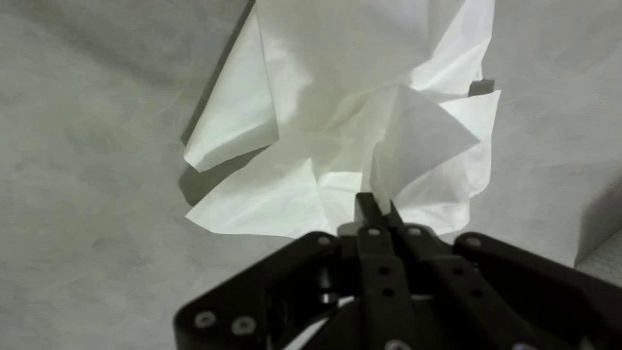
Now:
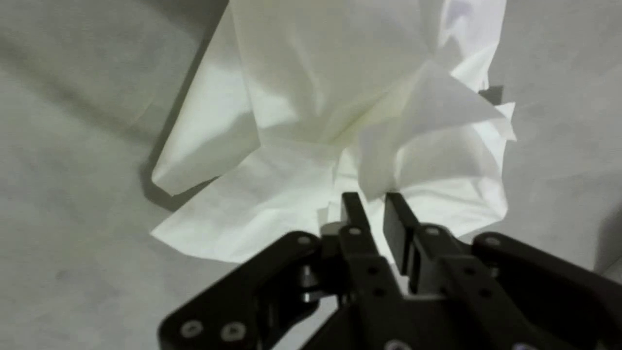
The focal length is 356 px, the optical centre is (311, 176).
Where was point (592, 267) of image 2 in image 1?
[575, 254]
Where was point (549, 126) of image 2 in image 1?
[535, 118]
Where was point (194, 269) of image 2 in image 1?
[214, 241]
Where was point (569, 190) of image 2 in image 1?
[554, 178]
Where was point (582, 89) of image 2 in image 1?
[565, 86]
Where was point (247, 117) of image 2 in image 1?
[267, 105]
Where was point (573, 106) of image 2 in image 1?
[557, 101]
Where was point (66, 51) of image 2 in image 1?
[114, 45]
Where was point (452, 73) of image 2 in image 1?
[443, 72]
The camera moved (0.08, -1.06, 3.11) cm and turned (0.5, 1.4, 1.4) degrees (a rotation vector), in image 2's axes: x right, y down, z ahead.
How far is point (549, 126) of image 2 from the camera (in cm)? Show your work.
Match in image 1: (535, 118)
Lens distortion: small
With the camera's turn undone = (535, 118) rotated by (-0.5, -1.4, -1.4) degrees = (521, 117)
Disparity in x = 521 - 549 = -28 px
Pixels from centre = 521 - 311 = 210 px
Depth = (focal length * move right - pixels from centre * move ahead) / disparity = (356 * 0.08 - 210 * 3.11) / (-28) = (28.48 - 653.1) / (-28) = -624.62 / (-28) = 22.3 cm
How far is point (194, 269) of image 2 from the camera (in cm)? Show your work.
Match in image 1: (214, 241)
Lens distortion: small
With the camera's turn undone = (214, 241) rotated by (-0.5, -1.4, -1.4) degrees = (206, 247)
Disparity in y = 247 - 269 = -22 px
Pixels from centre = 247 - 176 = 71 px
Depth = (focal length * move down - pixels from centre * move ahead) / disparity = (356 * (-1.06) - 71 * 3.11) / (-22) = (-377.36 - 220.81) / (-22) = -598.17 / (-22) = 27.2 cm
